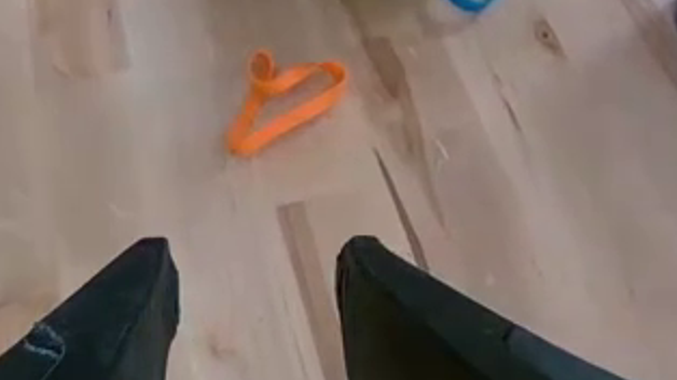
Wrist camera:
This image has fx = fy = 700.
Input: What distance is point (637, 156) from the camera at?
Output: 28.9cm.
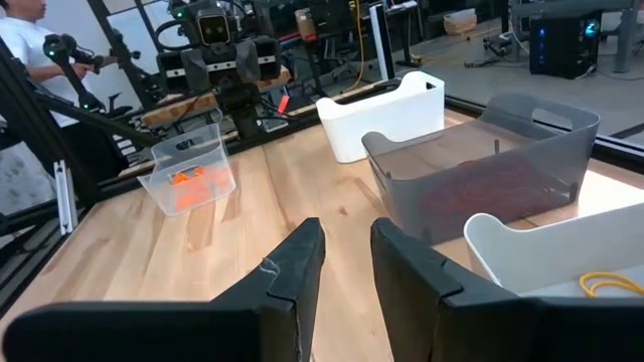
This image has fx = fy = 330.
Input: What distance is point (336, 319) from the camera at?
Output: 27.4cm.
